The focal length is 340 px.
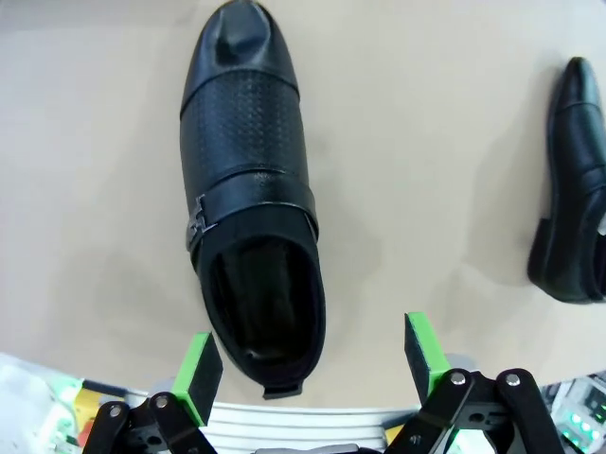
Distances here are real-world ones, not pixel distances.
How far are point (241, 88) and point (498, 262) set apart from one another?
296 mm

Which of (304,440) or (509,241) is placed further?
(304,440)

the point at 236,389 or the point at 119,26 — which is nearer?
the point at 119,26

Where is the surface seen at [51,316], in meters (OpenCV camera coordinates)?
(-0.239, 0.079, 0.258)

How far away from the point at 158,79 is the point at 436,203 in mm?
260

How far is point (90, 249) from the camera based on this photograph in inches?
10.00

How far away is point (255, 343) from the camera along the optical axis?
21.3 cm

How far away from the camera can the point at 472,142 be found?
0.29m

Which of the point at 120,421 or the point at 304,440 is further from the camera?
the point at 304,440

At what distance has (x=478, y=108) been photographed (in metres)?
0.28

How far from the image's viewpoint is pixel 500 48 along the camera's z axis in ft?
0.90

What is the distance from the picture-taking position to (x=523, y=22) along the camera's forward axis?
10.76 inches

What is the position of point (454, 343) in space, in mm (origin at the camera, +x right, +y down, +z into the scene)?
(162, 119, 331)

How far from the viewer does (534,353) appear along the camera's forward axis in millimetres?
361

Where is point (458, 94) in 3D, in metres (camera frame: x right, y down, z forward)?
(0.144, -0.129, 0.278)

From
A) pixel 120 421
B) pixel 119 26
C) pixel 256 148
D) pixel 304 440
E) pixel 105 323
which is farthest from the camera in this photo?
pixel 304 440

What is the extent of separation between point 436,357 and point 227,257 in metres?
0.13

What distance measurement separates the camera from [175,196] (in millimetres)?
258

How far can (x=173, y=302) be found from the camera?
0.27 metres

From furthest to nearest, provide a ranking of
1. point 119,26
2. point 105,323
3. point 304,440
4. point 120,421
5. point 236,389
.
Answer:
point 304,440, point 236,389, point 105,323, point 119,26, point 120,421

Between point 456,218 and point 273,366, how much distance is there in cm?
21.2

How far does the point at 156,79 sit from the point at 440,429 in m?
0.28

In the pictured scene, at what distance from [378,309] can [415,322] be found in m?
0.18
